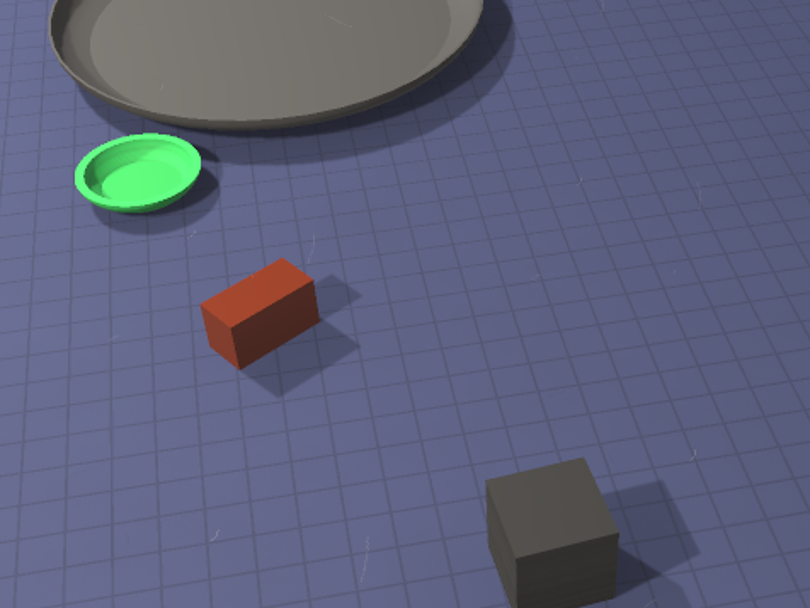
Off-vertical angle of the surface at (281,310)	1°
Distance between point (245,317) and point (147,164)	138 mm
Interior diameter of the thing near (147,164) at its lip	45 mm
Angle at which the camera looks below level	41°
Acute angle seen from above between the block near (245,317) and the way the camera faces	52°
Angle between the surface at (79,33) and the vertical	66°
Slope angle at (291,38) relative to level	0°
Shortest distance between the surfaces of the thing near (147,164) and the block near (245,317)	76 mm
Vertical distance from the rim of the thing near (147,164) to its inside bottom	8 mm
